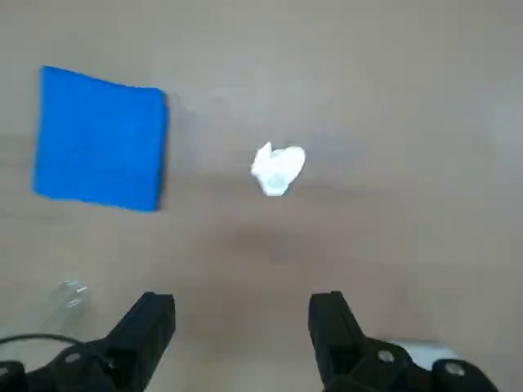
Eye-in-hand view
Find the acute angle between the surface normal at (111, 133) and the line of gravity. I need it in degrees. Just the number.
3
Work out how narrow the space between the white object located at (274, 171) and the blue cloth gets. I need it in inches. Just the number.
5
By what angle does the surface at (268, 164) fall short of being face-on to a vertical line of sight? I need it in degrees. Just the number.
1
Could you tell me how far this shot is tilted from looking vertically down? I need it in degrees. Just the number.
10
